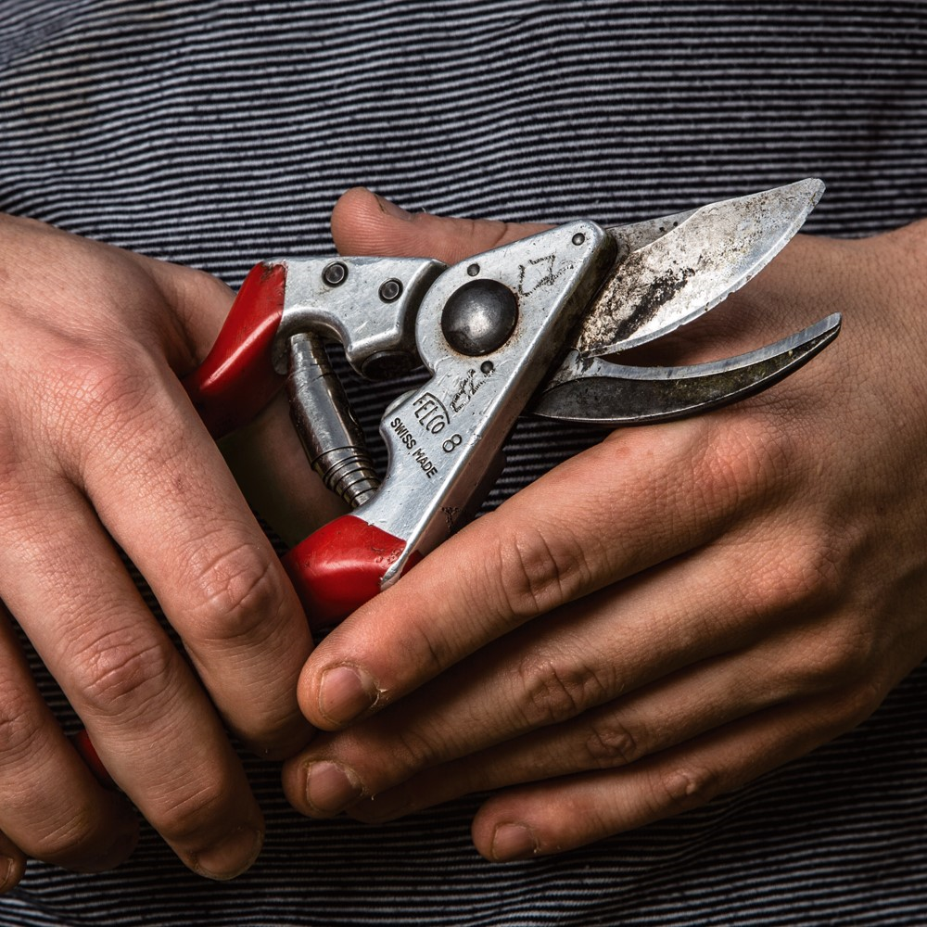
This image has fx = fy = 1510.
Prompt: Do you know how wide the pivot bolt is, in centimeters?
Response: ~1.6 cm

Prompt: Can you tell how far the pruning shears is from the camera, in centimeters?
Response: ~29.1 cm

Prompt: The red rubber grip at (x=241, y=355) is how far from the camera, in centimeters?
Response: ~30.3 cm

